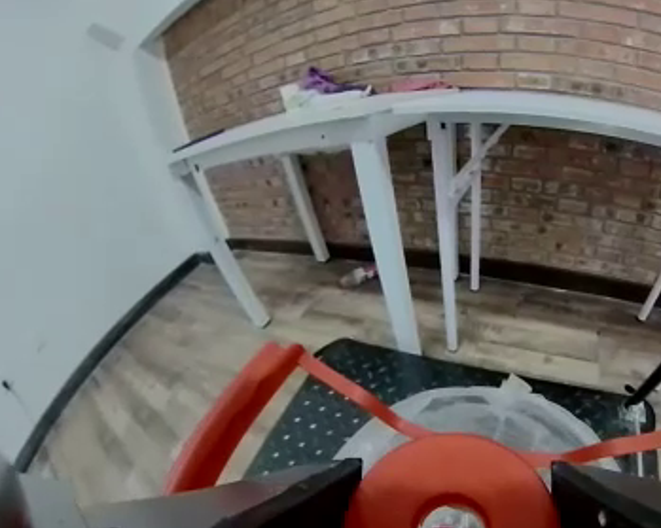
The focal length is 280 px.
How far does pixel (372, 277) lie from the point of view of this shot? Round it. 139 cm.
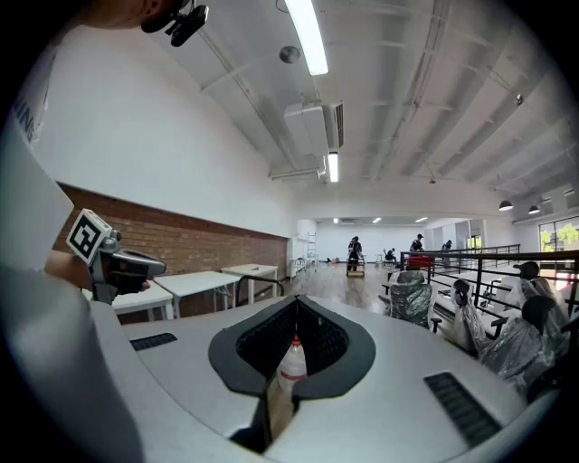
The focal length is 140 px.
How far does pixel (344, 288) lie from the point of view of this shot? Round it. 353 cm.
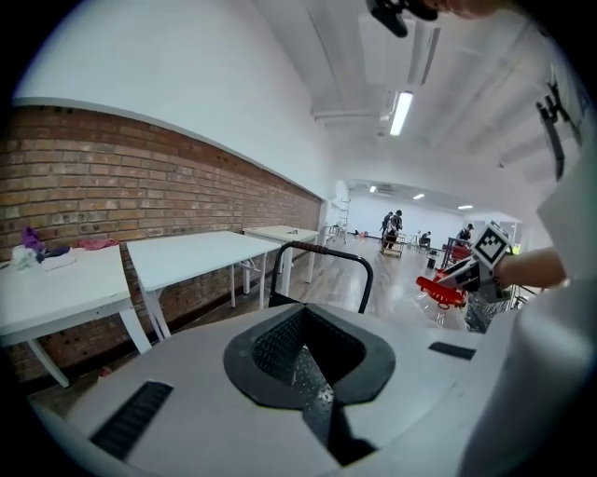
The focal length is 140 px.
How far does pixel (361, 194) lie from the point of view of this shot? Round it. 539 cm.
